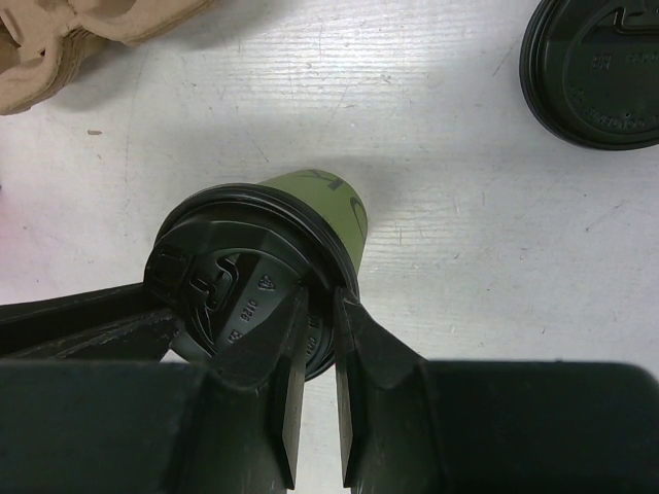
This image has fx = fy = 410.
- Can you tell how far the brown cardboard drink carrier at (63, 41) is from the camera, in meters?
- Approx. 0.203 meters.
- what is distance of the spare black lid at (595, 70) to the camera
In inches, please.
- Approx. 7.0 inches.
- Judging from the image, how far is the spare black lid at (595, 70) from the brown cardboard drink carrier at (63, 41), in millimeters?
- Approx. 255 millimeters.
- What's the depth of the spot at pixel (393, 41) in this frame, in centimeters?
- Approx. 21.2 centimeters.
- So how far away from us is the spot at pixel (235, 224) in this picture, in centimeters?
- Approx. 14.1 centimeters.
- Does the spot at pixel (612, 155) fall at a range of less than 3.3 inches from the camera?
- No.
